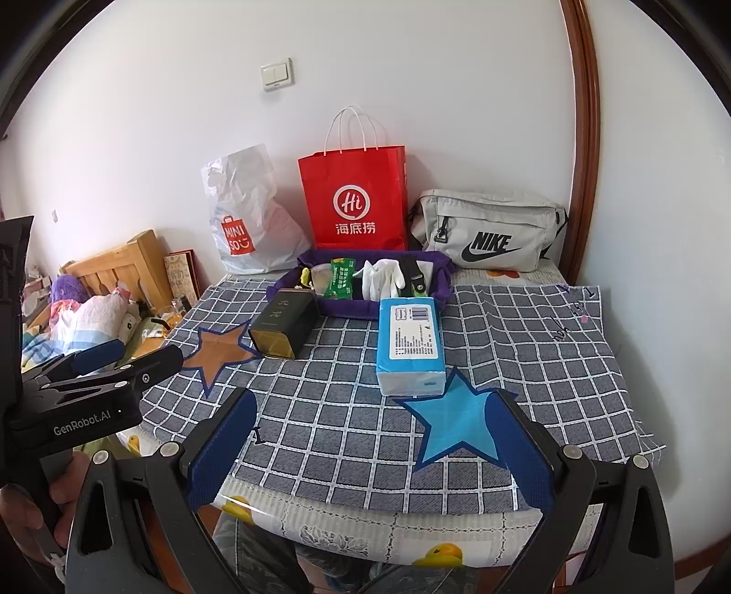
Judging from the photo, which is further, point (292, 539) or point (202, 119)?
point (202, 119)

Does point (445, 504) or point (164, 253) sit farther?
point (164, 253)

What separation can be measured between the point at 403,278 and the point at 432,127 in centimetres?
40.5

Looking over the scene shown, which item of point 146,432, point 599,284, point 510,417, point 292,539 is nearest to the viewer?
point 510,417

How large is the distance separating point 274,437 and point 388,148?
1.885ft

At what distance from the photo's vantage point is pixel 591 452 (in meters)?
0.244

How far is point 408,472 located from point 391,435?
0.056 meters

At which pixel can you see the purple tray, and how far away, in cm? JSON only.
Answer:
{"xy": [356, 308], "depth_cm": 50.3}

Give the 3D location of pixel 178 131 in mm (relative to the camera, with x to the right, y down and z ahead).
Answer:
(-625, -583, 614)

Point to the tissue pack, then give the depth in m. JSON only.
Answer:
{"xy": [410, 344], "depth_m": 0.377}

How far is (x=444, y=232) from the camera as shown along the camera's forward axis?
0.608 metres

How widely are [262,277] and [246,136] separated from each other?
41.8 centimetres

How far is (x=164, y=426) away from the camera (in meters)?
0.334

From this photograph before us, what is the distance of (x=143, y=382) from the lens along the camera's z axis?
4.28 inches

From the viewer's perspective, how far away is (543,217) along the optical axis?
0.545 m

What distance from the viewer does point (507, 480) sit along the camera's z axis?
0.256m

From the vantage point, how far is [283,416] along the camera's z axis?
362 mm

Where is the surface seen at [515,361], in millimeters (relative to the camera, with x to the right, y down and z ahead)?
(224, 78, 393)

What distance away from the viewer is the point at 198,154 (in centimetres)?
66.5
